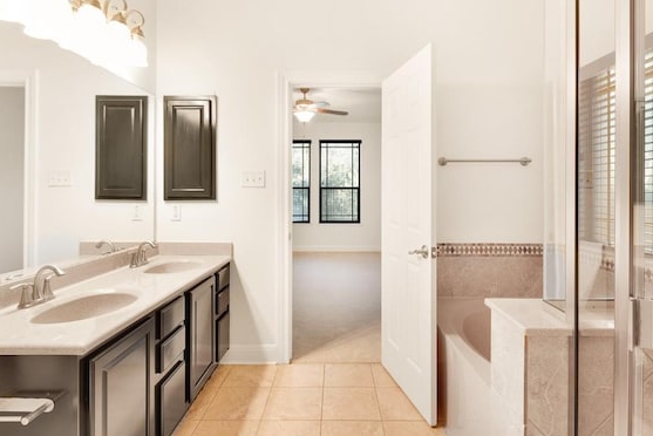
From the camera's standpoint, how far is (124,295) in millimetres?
1854

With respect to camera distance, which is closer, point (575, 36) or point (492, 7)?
point (575, 36)

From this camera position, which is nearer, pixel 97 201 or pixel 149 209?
pixel 97 201

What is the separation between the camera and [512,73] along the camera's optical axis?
8.94ft

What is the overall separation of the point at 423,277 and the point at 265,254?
1.25 meters

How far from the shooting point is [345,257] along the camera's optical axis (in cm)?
787

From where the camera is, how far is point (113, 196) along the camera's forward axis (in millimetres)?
2354

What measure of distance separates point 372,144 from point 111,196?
21.7ft

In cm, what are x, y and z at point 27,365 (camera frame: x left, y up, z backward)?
(91, -45, -118)

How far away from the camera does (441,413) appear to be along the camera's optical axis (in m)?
2.20

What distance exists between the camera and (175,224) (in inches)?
113

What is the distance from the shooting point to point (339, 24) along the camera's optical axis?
9.16 feet

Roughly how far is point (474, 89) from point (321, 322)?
251 centimetres

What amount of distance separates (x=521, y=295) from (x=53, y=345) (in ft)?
8.91

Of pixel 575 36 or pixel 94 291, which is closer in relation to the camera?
pixel 575 36

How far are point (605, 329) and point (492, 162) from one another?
6.28 feet

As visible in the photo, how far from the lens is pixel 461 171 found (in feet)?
9.06

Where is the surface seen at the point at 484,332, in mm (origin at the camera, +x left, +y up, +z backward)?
(-1016, -732, -2420)

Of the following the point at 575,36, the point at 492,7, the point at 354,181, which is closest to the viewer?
the point at 575,36

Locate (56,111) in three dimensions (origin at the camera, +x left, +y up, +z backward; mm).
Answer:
(1290, 509, -1833)

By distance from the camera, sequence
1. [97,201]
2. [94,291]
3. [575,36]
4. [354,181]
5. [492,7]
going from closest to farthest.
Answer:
[575,36]
[94,291]
[97,201]
[492,7]
[354,181]

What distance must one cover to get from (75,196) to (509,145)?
2.79 meters

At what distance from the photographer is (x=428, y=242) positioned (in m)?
2.10
